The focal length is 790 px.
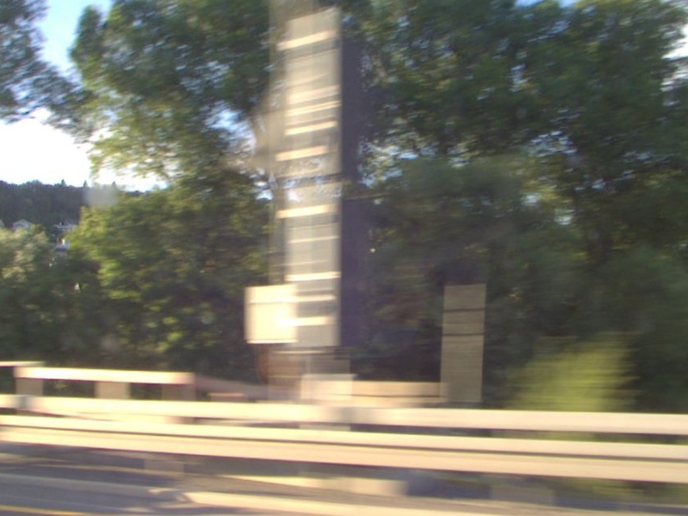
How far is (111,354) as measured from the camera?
4205 cm

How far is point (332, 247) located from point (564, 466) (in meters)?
3.27

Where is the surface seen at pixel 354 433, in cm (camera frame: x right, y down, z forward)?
(10, 165, 764)

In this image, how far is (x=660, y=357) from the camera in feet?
129

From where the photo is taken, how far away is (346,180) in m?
9.01

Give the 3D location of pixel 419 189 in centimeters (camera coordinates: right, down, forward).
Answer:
(335, -290, 3670)

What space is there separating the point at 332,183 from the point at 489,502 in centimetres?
369

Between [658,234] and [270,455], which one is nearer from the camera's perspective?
[270,455]

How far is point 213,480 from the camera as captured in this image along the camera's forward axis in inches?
341

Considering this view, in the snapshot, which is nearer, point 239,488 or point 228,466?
point 239,488

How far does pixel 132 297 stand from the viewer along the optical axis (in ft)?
133

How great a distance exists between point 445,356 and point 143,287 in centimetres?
1644

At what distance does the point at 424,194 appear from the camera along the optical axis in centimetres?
3651

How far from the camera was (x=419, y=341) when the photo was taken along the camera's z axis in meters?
37.8

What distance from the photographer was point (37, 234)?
7164cm

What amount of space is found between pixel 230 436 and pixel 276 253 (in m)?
39.6

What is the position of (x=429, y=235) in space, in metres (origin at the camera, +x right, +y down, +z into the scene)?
(3.91, -0.94, 37.49)

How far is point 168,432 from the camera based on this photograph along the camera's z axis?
27.7 ft

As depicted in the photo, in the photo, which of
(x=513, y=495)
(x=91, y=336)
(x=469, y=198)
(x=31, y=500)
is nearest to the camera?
(x=31, y=500)

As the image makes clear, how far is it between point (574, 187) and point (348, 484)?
1846 inches

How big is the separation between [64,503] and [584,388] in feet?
23.3

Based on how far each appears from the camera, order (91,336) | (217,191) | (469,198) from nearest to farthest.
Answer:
1. (91,336)
2. (469,198)
3. (217,191)
